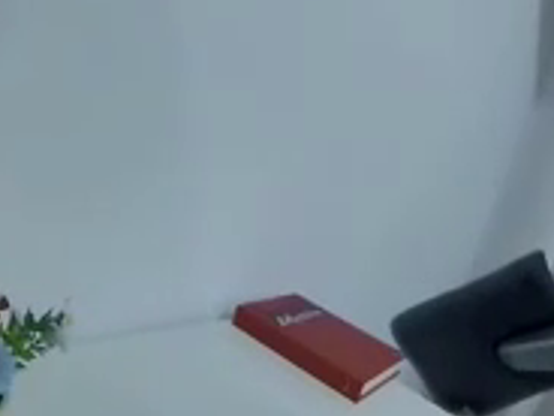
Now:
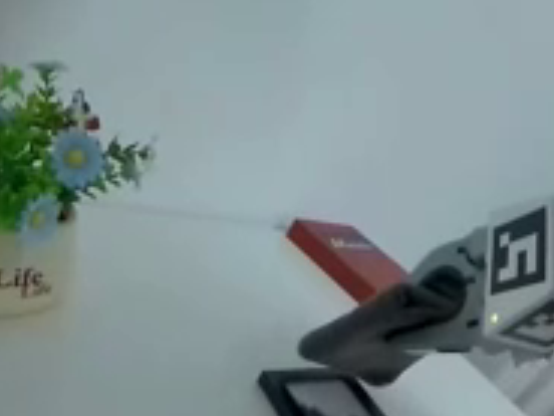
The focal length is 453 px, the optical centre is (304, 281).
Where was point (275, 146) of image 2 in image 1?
[199, 243]
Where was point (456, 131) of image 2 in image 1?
[376, 174]
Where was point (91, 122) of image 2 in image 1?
[0, 303]
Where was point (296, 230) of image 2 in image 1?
[240, 316]
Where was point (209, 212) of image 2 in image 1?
[148, 323]
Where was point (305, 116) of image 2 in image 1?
[222, 206]
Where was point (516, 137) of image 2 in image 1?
[437, 160]
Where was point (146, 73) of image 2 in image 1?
[50, 212]
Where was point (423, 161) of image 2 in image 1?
[351, 212]
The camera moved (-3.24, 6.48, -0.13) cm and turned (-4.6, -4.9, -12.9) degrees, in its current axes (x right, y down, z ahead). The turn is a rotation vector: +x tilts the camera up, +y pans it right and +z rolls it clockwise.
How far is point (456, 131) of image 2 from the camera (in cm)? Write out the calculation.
Same point in image 1: (376, 174)
Lens distortion: too large to triangulate
Depth ≈ 90.6 cm
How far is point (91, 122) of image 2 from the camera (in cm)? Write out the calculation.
Same point in image 1: (0, 303)
Lens distortion: too large to triangulate
Depth ≈ 31.9 cm
